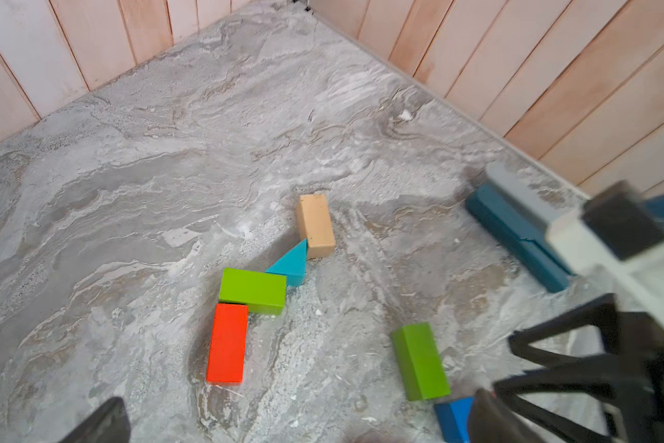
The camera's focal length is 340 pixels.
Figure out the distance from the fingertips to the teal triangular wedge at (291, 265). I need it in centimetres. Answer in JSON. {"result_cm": 24.0}
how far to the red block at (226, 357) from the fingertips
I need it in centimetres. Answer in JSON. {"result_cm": 21.0}
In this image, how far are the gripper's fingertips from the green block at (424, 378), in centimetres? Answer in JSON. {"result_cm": 25.9}
